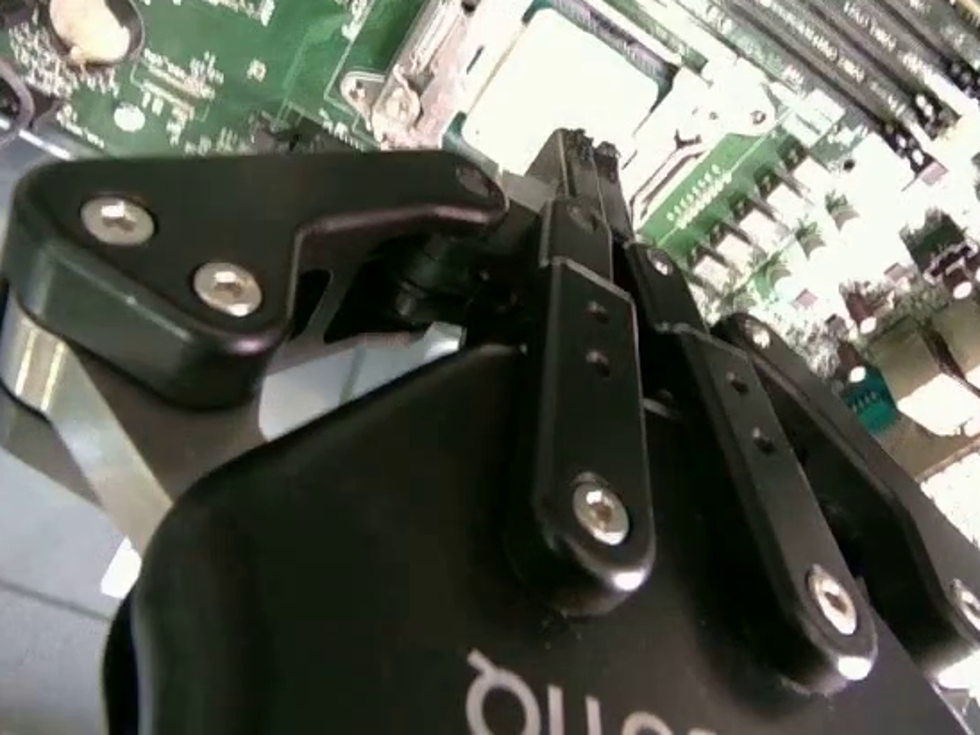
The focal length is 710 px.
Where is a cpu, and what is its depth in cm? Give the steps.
Pixel: (551, 84)
Opposite edges: (497, 67), (619, 146)
Apparent span = sqrt((619 - 497)^2 + (146 - 67)^2) = 145 px
Real span: about 3.9 cm
Depth = focal length * real span / apparent span = 710 * 3.9 / 145 = 19.1 cm
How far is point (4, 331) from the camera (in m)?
0.076
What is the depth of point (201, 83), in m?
0.199
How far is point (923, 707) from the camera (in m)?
0.078
